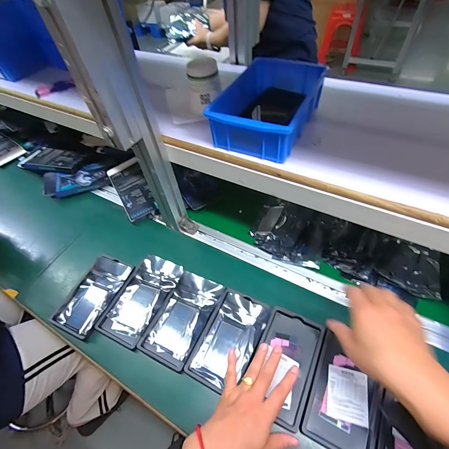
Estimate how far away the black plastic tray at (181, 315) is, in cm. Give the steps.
Opposite edges: (205, 278), (158, 361)
True span ≈ 17.3 cm
Span in the image = √((205 - 158)² + (361 - 278)²) = 95 px
Focal length ≈ 260 px
Distance = focal length · true span / span in the image = 260 · 17.3 / 95 = 47.3 cm
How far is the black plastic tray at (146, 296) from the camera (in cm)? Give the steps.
Opposite edges: (169, 260), (115, 340)
True span ≈ 18.7 cm
Span in the image = √((169 - 115)² + (340 - 260)²) = 97 px
Distance = focal length · true span / span in the image = 260 · 18.7 / 97 = 50.1 cm
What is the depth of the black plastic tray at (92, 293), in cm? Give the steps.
Opposite edges: (116, 259), (67, 331)
True span ≈ 17.6 cm
Span in the image = √((116 - 67)² + (331 - 259)²) = 87 px
Distance = focal length · true span / span in the image = 260 · 17.6 / 87 = 52.6 cm
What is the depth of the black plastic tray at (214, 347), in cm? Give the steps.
Opposite edges: (254, 299), (205, 385)
True span ≈ 16.9 cm
Span in the image = √((254 - 205)² + (385 - 299)²) = 99 px
Distance = focal length · true span / span in the image = 260 · 16.9 / 99 = 44.4 cm
